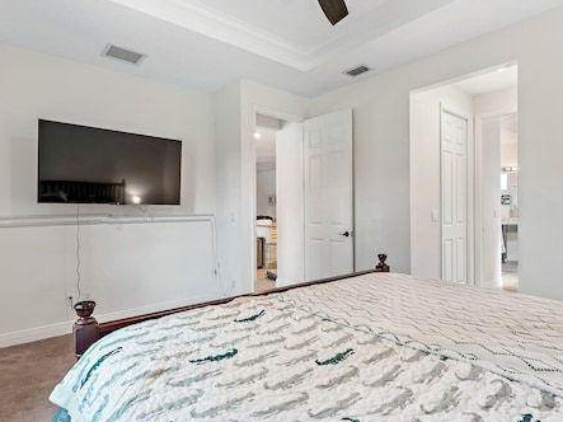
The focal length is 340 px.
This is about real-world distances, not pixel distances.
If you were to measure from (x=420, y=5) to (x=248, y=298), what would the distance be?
93.9 inches

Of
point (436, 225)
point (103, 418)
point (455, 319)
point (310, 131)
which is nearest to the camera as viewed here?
point (103, 418)

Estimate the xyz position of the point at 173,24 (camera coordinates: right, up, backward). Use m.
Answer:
(-0.82, 1.46, -2.76)

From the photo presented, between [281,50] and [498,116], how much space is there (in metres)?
2.77

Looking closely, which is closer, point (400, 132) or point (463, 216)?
point (400, 132)

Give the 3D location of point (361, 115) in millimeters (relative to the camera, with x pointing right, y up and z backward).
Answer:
(906, 1067, -3721)

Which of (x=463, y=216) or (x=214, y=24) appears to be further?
(x=463, y=216)

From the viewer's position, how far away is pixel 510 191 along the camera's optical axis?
712 centimetres

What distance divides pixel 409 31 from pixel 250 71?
1654 millimetres

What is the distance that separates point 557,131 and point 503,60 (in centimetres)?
71

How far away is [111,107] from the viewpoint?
3698mm

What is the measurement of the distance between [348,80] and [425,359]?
11.0 feet

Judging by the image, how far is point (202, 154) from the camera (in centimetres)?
425

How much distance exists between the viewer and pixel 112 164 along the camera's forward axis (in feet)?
11.3

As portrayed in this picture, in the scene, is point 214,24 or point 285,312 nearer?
point 285,312

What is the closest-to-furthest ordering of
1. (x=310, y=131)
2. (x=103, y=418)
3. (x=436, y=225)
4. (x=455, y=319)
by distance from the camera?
(x=103, y=418)
(x=455, y=319)
(x=436, y=225)
(x=310, y=131)

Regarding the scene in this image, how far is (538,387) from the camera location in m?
0.81

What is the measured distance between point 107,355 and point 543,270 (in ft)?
8.96

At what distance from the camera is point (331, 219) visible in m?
3.97

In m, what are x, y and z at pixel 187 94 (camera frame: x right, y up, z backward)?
(-1.07, 1.37, -4.16)

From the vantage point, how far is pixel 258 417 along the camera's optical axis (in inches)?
30.6

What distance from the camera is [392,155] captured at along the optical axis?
3.41 meters

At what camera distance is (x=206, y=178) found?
4263 millimetres
